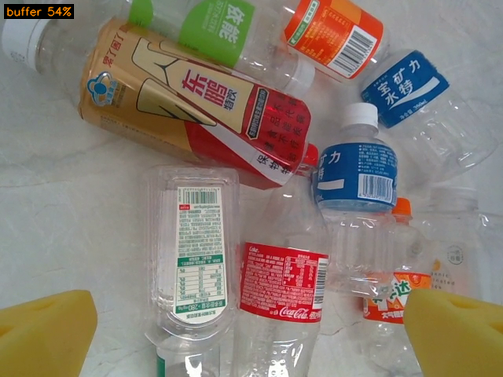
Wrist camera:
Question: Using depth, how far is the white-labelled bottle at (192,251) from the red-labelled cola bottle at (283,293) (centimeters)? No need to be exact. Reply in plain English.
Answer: Best guess: 7 centimeters.

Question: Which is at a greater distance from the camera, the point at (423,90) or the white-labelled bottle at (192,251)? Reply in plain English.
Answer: The point at (423,90), I'd say.

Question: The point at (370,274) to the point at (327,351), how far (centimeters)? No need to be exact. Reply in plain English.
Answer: Around 9 centimeters.

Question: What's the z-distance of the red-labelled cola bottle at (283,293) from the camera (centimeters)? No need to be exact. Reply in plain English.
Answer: 20 centimeters.

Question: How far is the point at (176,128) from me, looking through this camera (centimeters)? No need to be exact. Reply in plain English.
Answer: The depth is 18 centimeters.

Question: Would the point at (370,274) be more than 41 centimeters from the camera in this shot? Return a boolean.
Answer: false

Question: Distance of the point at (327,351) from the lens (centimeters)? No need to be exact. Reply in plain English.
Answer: 27 centimeters or so.

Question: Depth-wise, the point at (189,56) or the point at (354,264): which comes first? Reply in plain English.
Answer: It looks like the point at (189,56) is nearer.

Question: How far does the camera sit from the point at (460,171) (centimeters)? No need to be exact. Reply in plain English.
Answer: Around 28 centimeters.

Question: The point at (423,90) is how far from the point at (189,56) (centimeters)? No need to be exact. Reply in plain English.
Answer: ~22 centimeters

